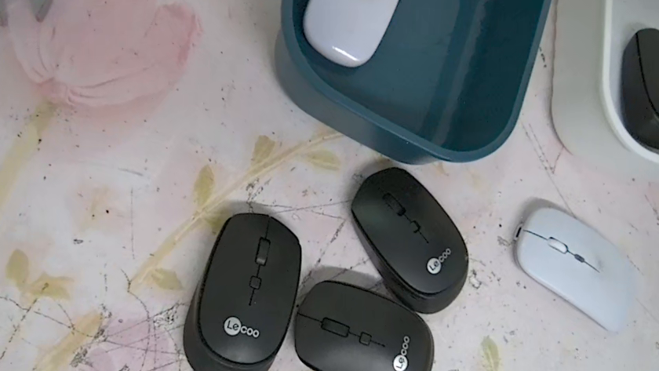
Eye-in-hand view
Q1. Is the glossy white mouse at (563, 253) narrower than 20 millimeters or not? Write 1 for yes and 0 for no.
A1. 0

Q2. Which horizontal direction should the glossy white mouse at (563, 253) be moved so that it is in the centre of the image, not off to one side?
A2. left

